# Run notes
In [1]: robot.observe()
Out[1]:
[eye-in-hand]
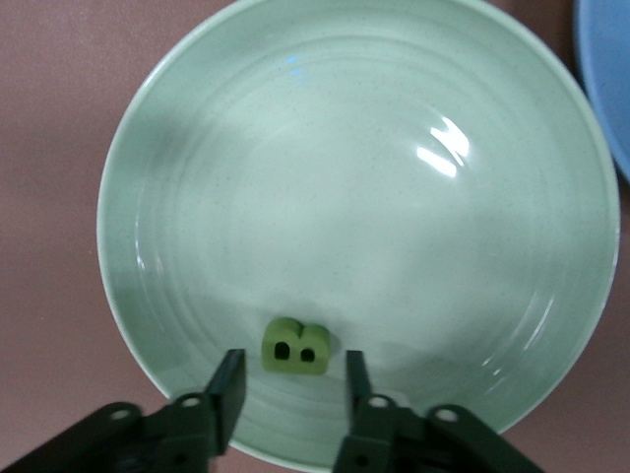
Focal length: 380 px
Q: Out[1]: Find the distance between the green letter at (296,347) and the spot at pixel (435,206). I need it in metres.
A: 0.087
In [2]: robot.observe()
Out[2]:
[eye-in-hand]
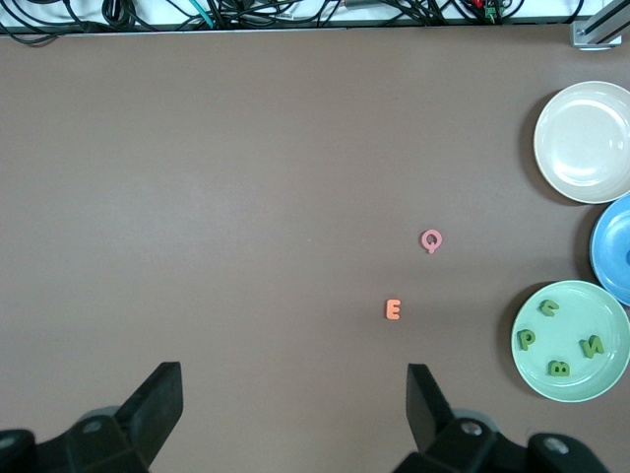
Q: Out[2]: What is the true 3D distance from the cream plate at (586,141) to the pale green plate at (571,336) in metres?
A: 0.329
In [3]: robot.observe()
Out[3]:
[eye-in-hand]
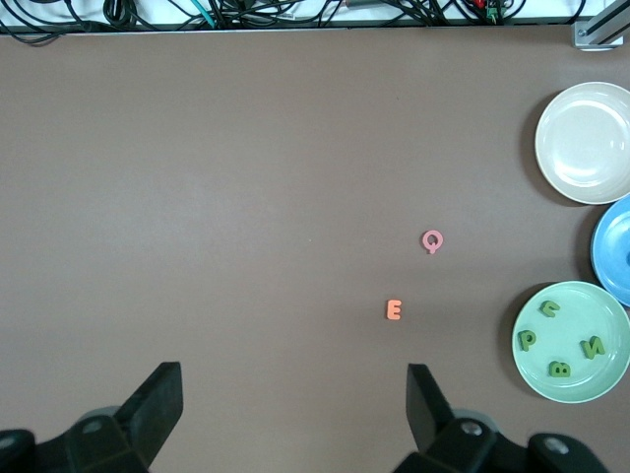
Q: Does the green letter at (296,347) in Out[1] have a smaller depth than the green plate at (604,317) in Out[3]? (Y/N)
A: Y
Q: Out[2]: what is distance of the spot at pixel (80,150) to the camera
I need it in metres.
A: 0.625
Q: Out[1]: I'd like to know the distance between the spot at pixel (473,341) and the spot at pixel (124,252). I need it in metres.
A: 0.154
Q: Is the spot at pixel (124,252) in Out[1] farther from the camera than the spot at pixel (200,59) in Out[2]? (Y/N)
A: N
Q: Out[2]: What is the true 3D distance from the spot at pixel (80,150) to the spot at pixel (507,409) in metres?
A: 0.835
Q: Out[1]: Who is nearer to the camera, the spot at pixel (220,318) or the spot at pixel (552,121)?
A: spot at pixel (552,121)
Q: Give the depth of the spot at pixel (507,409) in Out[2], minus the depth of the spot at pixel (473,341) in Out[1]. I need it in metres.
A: 0.472
